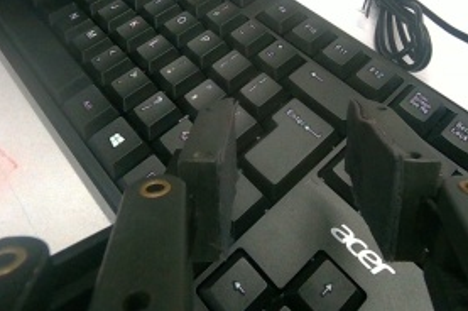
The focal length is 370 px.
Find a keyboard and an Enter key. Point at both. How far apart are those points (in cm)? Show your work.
Keyboard: at (179, 34), depth ≈ 17.4 cm
Enter key: at (279, 161), depth ≈ 13.5 cm
Gap across the image ≈ 7.0 cm
Depth gap = 17.4 − 13.5 = 3.9 cm
Straight-line distance = √(gap across the image² + depth gap²) = √(7.0² + 3.9²) = 8.0 cm
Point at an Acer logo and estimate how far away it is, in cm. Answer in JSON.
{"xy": [369, 256], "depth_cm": 11.9}
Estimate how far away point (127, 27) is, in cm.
17.9
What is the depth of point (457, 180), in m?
0.071
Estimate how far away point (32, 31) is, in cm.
18.3
